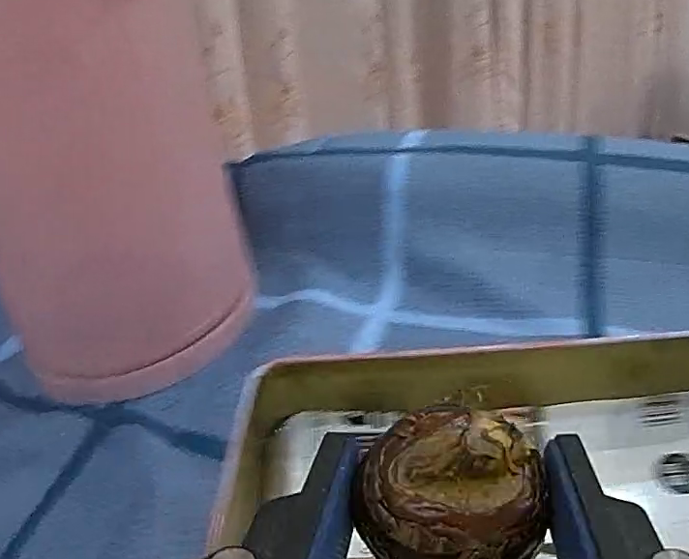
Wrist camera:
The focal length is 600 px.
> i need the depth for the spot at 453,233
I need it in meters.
Its depth is about 0.308 m.
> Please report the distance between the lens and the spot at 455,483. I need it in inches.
The spot at 455,483 sits about 3.9 in away.
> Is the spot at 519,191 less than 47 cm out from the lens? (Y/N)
Y
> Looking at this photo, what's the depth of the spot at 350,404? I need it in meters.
Approximately 0.212 m.
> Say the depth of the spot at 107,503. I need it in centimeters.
I'd say 21.1 cm.
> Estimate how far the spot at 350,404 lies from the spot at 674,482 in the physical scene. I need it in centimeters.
My estimate is 12.3 cm.
